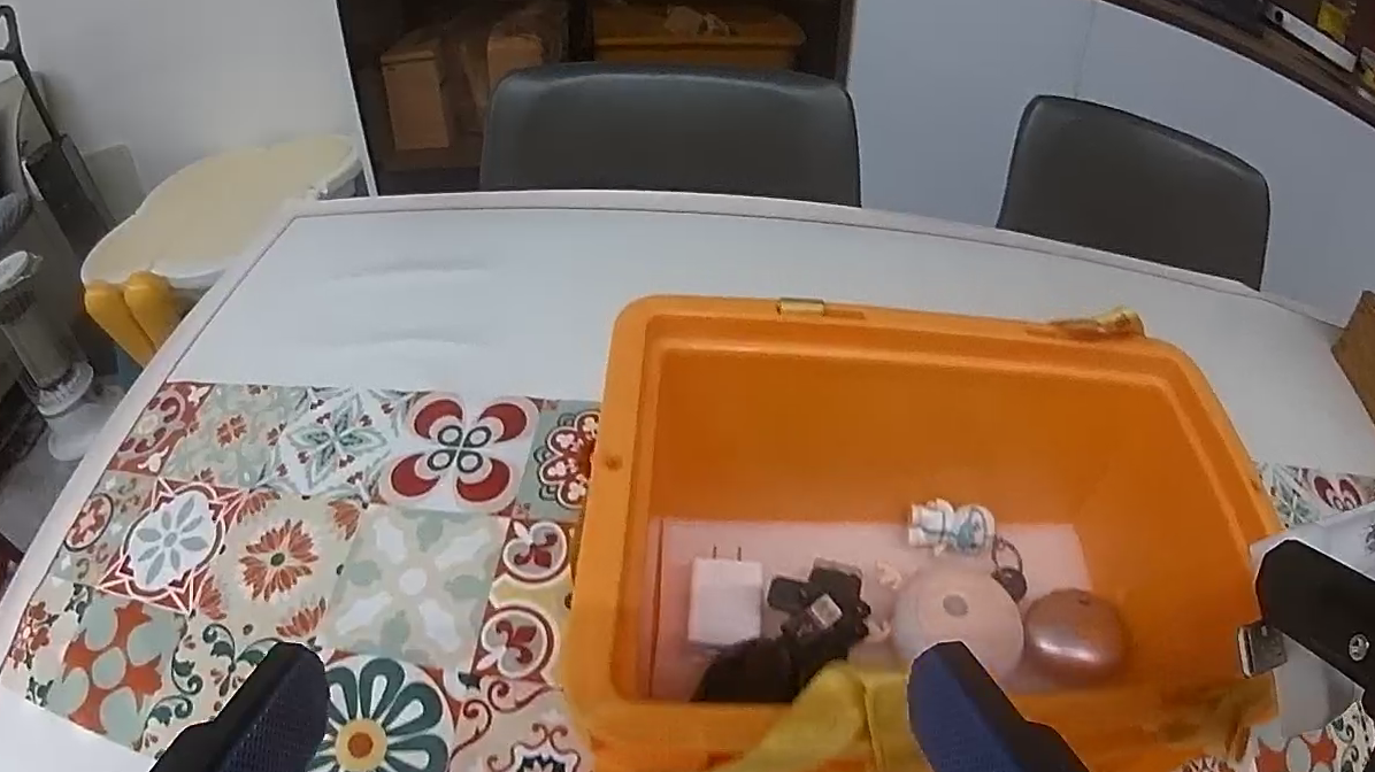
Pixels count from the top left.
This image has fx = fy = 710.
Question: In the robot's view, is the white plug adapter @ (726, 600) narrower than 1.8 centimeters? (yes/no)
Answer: No.

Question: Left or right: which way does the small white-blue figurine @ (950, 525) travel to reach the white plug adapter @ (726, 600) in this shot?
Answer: Left.

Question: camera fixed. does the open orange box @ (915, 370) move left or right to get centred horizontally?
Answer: Left.

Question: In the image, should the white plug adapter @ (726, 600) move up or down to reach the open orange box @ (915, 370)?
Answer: Up.

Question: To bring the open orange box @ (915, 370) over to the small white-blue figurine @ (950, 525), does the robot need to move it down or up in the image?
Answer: Down.

